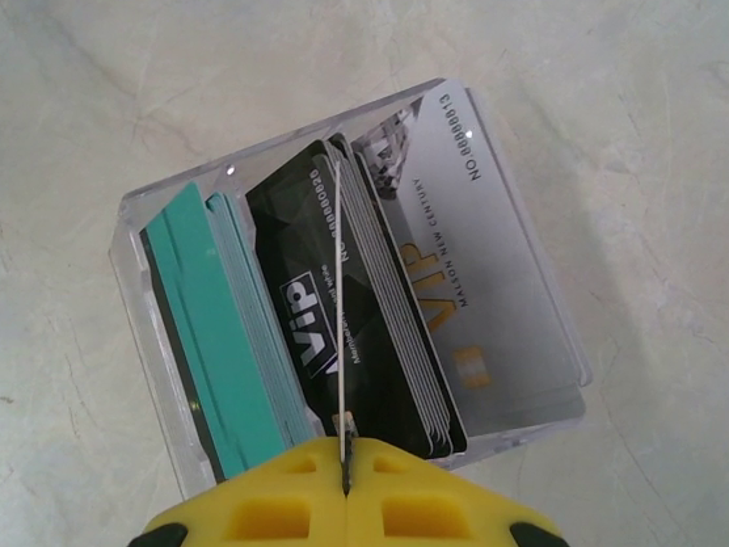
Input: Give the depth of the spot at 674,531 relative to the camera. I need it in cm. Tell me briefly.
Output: Close to 20.1 cm.
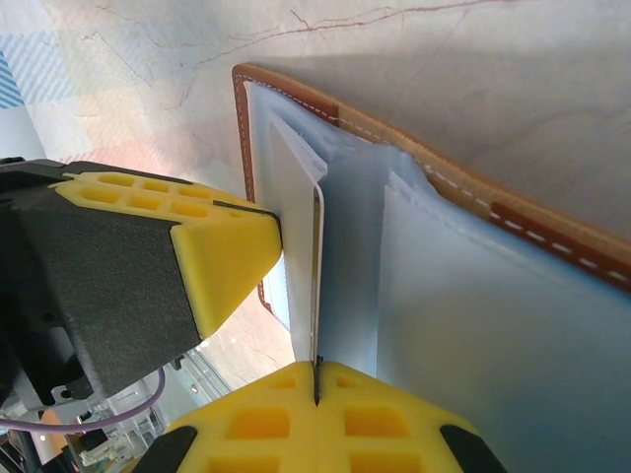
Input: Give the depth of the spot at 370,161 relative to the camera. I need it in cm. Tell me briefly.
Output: Close to 8.7 cm.
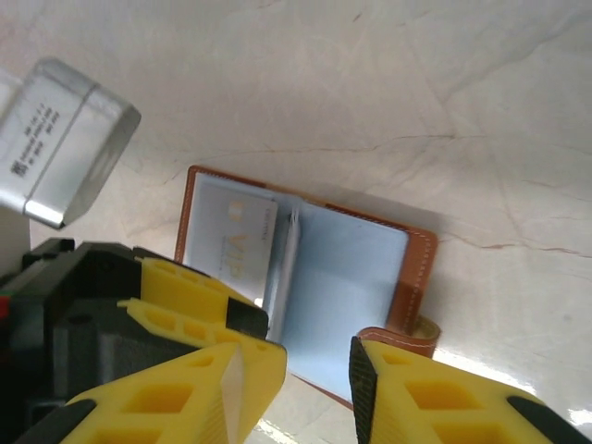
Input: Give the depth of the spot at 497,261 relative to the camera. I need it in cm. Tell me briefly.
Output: Close to 16.4 cm.
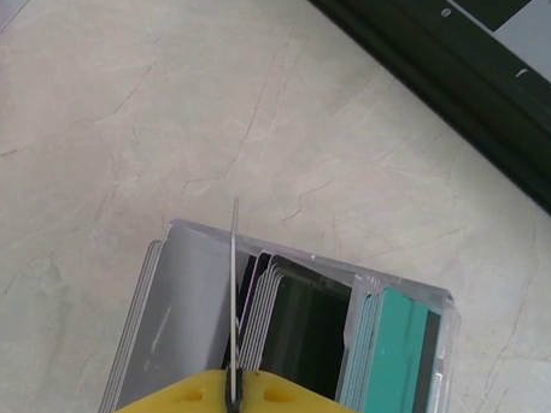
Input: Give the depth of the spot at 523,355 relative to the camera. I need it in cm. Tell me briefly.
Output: Close to 20.6 cm.
